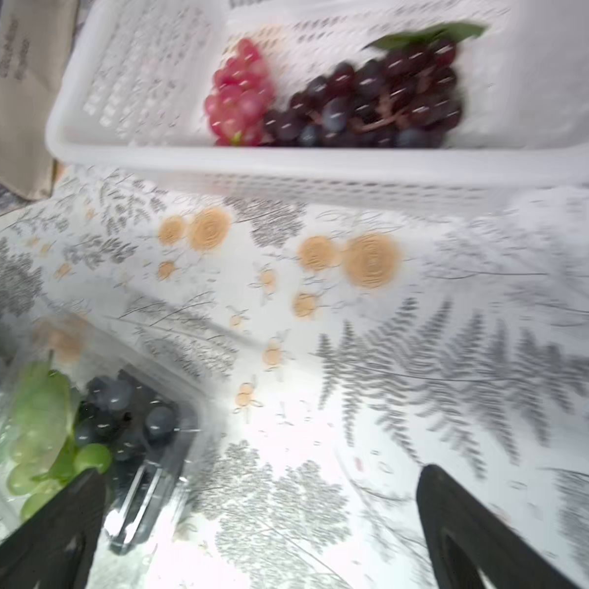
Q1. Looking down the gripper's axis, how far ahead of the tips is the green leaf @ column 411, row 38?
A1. 20.0 centimetres.

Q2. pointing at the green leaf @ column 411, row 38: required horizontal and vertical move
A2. Right 9.8 centimetres, up 13.3 centimetres.

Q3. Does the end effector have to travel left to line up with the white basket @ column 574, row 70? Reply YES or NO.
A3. NO.

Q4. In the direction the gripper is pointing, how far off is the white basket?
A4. 14.5 centimetres.

